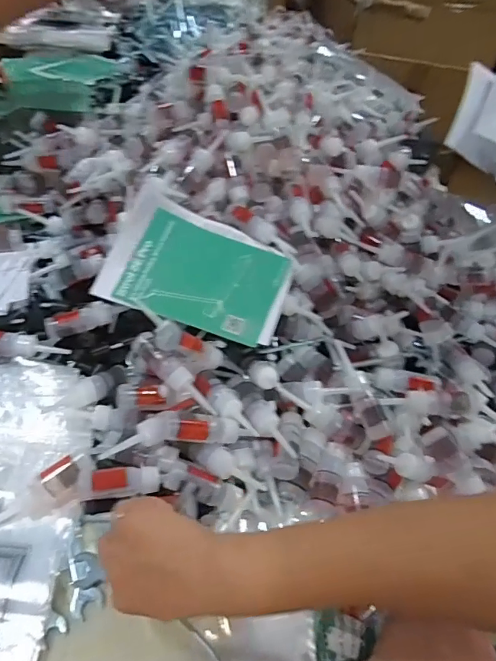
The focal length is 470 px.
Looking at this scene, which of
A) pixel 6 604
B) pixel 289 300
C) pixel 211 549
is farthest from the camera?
pixel 289 300

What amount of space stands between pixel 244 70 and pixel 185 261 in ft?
1.132

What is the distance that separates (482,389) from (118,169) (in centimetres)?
53.7

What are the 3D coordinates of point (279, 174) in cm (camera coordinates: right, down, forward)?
(4.3, -21.9, 66.4)

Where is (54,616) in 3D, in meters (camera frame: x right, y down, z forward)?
(-0.155, 0.230, 0.381)

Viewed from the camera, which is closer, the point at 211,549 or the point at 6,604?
the point at 211,549

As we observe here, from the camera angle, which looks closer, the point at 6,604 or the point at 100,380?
the point at 6,604

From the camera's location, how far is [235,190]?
630 millimetres

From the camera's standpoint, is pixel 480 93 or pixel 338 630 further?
pixel 480 93

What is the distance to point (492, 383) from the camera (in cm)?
58.0

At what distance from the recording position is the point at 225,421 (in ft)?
1.473

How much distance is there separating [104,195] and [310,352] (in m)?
0.380

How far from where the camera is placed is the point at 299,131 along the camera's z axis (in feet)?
2.102

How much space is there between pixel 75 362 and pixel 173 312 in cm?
12.8

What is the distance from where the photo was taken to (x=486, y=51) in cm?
152.9

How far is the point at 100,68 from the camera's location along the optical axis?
1.145m

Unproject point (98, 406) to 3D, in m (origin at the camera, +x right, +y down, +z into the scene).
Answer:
(-0.148, 0.075, 0.468)

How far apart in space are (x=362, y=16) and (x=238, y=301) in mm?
1397

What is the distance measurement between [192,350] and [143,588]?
225mm

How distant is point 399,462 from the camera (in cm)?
45.9

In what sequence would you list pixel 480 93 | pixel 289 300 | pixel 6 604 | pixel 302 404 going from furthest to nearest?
pixel 480 93 → pixel 289 300 → pixel 302 404 → pixel 6 604

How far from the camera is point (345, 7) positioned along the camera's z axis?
4.992ft

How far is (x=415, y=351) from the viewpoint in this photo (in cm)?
61.9
